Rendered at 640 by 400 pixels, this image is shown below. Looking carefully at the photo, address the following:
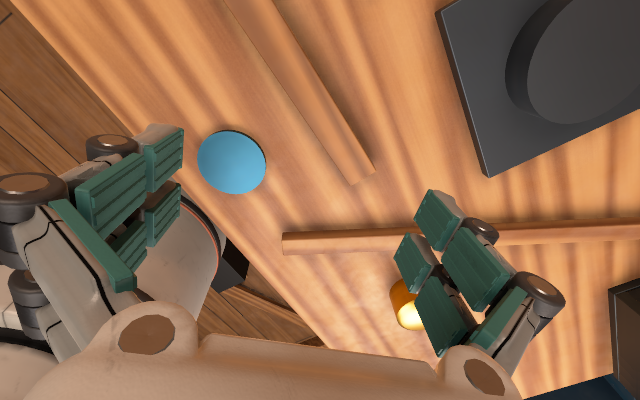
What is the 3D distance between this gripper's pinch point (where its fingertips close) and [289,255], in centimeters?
33.1

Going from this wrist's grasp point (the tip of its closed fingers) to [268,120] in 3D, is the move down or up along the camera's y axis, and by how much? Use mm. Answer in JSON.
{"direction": "up", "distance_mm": 100}

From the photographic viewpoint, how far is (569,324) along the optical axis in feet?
1.92

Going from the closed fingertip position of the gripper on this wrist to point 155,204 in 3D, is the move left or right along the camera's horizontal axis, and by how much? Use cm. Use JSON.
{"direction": "left", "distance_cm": 6.1}

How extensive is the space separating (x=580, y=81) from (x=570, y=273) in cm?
37.8

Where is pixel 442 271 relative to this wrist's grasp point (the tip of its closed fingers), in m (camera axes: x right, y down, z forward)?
(0.066, 0.033, -0.014)

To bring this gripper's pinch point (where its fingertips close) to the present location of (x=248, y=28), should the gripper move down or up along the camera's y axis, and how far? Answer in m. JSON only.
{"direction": "up", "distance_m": 0.172}

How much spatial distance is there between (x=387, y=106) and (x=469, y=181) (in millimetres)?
169

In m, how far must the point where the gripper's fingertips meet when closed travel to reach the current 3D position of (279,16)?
0.23

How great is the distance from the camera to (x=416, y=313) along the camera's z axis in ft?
1.53

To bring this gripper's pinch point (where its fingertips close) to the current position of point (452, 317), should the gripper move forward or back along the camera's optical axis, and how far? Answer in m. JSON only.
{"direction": "back", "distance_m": 0.036}

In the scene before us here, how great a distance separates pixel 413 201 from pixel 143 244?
0.38m

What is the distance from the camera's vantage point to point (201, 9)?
29.9 centimetres

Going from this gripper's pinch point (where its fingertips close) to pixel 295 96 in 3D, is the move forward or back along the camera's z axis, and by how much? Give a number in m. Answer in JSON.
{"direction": "forward", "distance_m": 0.172}

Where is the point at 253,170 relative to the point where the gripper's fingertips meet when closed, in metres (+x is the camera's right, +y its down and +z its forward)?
(-0.080, -0.040, 0.232)

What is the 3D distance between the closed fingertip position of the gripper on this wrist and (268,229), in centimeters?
30.1

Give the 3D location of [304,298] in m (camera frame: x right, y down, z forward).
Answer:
(-0.028, 0.177, 0.515)

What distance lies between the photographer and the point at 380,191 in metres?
0.41

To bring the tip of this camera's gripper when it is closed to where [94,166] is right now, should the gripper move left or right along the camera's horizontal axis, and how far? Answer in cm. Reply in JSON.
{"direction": "left", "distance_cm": 5.7}

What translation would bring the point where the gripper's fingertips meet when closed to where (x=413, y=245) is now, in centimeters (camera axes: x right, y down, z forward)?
(5.8, 2.3, 0.2)
